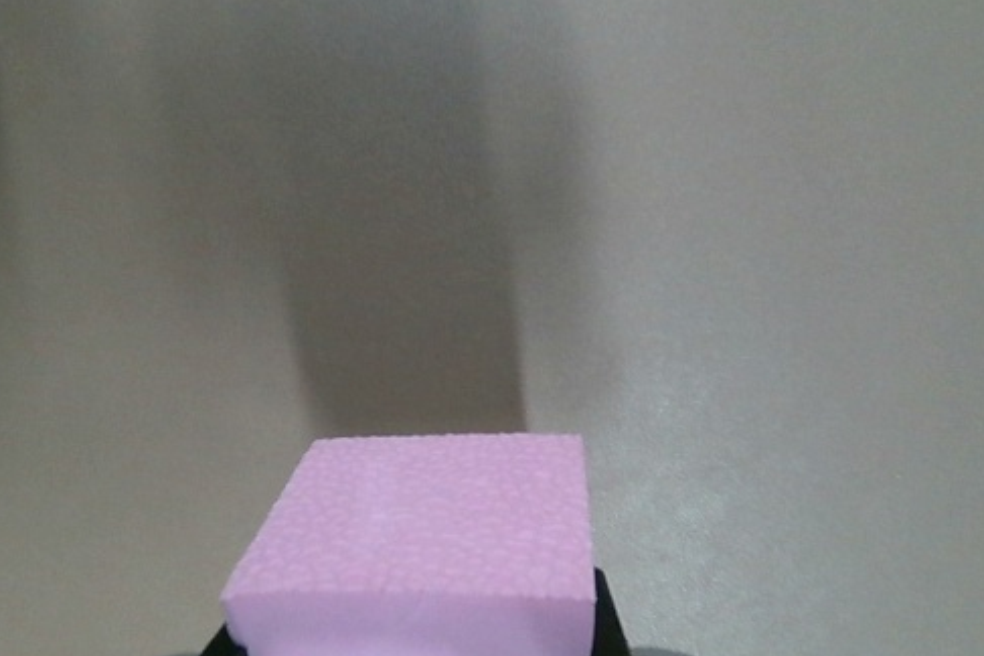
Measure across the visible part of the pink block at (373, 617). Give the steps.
Physical size ~ 5.7 cm
Endpoints: (227, 617), (592, 617)
Size in pixels = 592 - 227 = 365 px
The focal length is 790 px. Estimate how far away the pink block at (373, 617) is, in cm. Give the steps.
Depth = focal length * physical size / size in pixels = 790 * 5.7 / 365 = 12.3 cm
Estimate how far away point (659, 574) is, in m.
0.260
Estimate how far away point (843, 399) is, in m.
0.251
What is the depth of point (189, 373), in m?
0.264
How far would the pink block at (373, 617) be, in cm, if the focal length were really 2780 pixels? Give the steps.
Depth = focal length * physical size / size in pixels = 2780 * 5.7 / 365 = 43.4 cm
